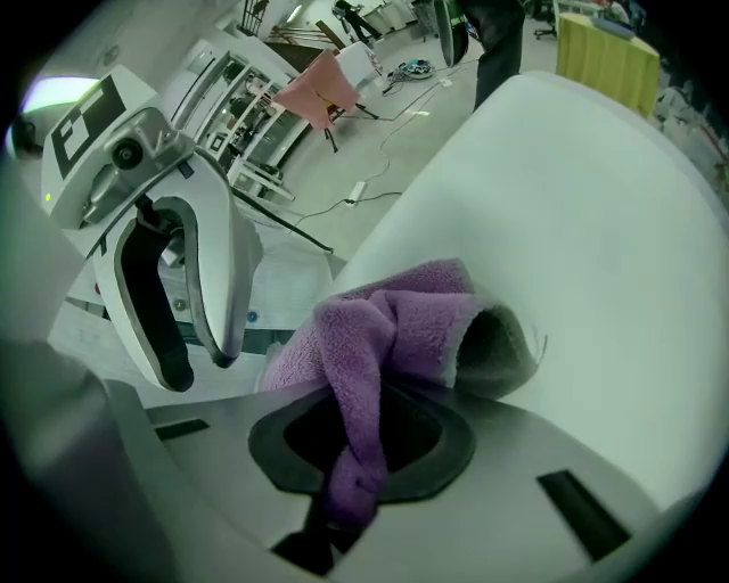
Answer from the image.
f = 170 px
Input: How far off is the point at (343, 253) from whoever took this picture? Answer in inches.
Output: ~43.5 inches.
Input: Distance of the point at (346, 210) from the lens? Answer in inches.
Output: ~45.4 inches.
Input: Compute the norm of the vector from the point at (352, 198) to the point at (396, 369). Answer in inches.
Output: ~49.2 inches.
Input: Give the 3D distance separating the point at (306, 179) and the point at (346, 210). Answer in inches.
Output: ~30.9 inches.
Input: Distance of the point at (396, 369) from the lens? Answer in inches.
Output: ~3.5 inches.
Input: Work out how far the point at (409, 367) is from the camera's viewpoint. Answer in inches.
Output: ~3.4 inches.
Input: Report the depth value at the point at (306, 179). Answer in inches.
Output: ~59.1 inches.
